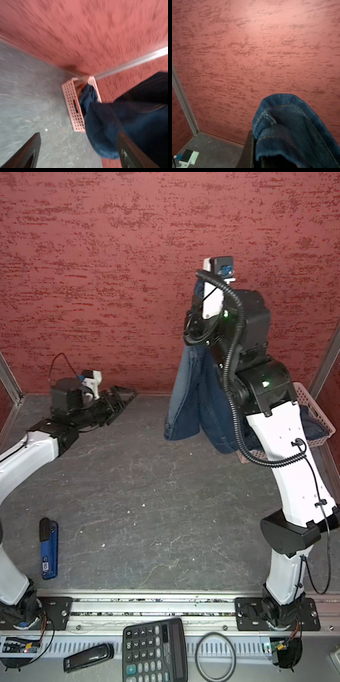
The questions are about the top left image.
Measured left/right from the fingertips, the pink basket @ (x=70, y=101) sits 3.8cm left.
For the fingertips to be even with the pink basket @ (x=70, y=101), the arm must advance 32.9cm.
